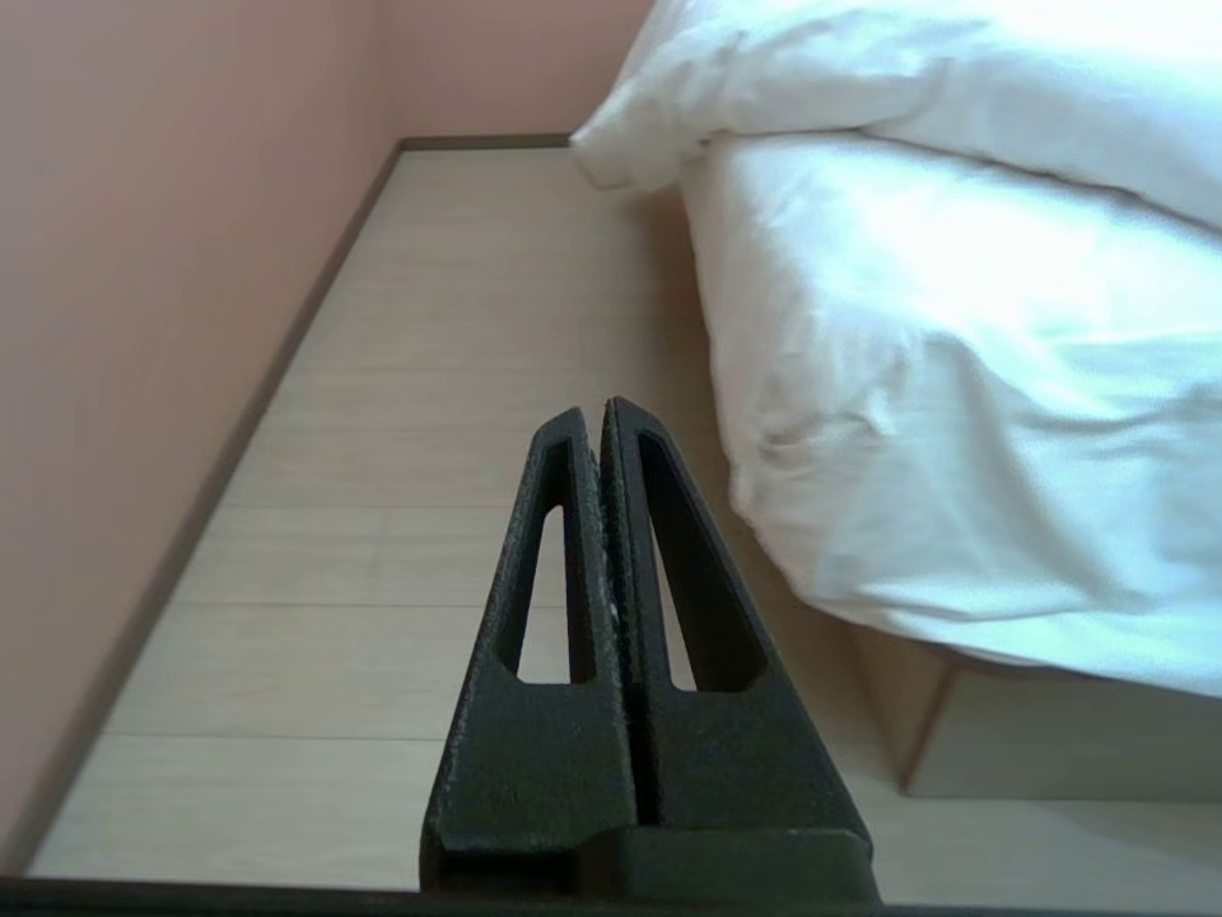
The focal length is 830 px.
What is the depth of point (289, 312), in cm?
157.9
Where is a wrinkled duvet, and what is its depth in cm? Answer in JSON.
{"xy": [1011, 182], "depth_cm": 59.0}
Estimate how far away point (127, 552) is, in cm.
101.1
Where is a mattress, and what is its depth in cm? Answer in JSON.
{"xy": [1027, 364], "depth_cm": 50.8}
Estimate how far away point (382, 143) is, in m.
2.363
